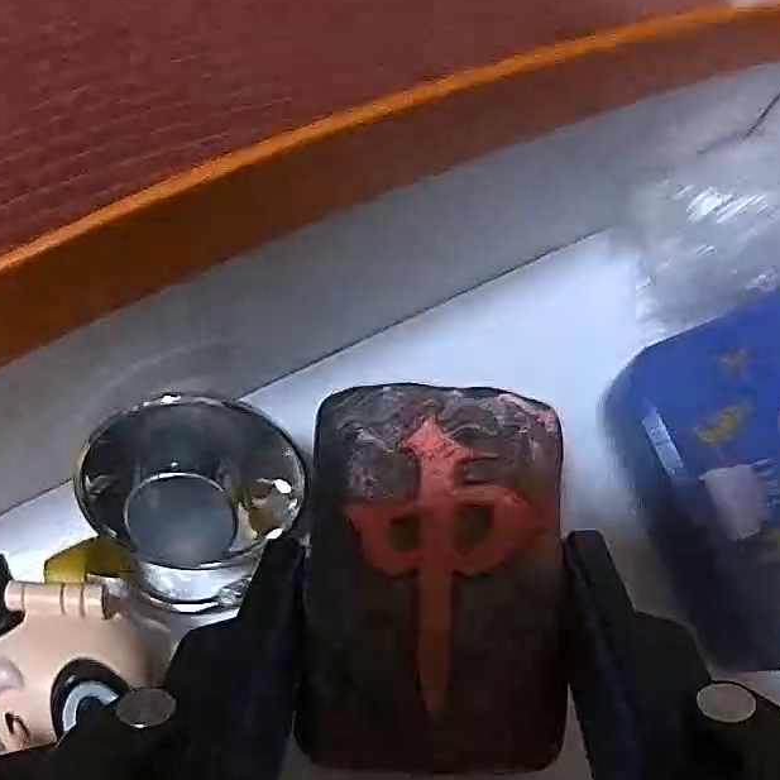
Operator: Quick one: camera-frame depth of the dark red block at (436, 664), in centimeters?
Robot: ~9.7 cm
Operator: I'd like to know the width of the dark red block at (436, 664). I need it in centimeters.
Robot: ~3.4 cm
